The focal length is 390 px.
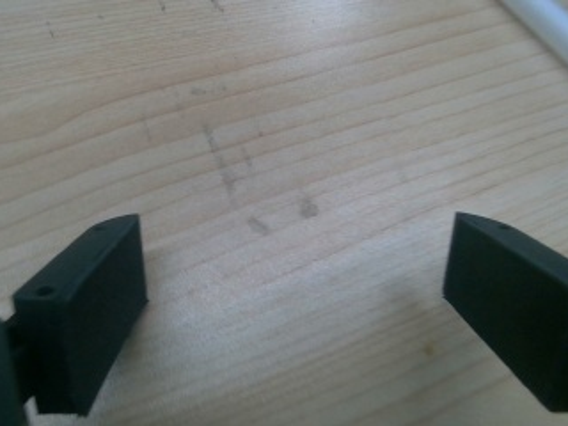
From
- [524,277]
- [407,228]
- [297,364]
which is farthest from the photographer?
[407,228]

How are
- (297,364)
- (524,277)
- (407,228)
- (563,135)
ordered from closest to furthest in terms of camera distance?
(524,277), (297,364), (407,228), (563,135)

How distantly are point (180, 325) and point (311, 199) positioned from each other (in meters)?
0.06

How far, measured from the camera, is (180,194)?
0.389 ft

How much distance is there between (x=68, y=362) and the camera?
6.0 cm

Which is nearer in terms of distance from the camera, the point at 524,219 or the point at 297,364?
the point at 297,364

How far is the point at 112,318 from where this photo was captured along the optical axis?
0.241 ft

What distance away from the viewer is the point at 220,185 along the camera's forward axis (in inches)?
4.79

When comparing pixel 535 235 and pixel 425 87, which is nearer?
pixel 535 235

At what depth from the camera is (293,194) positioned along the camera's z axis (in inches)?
4.90

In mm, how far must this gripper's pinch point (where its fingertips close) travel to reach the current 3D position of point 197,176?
36

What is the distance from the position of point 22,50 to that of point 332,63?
0.378ft

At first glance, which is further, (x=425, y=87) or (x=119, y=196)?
(x=425, y=87)

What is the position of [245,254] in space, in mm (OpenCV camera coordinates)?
(-11, 12, 114)

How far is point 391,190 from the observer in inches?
5.13

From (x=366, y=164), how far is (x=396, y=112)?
0.03 m

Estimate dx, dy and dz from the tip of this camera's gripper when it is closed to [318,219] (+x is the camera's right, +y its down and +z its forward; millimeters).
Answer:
(9, -6, 8)

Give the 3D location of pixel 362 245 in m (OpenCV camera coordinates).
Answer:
(0.024, 0.010, 0.121)

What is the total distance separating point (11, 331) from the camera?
59 mm

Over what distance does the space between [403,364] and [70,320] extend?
0.09 m

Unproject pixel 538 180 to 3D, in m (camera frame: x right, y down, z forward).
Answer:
(0.089, -0.012, 0.141)

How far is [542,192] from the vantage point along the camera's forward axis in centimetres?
13.9

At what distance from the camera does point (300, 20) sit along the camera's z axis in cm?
15.8

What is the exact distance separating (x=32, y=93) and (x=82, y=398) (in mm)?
109

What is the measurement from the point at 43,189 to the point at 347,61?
118 mm

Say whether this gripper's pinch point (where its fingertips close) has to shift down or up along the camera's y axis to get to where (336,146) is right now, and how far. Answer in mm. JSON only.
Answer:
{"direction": "up", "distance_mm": 30}

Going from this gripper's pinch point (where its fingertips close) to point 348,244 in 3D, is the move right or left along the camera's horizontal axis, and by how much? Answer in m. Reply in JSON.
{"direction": "right", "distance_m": 0.019}
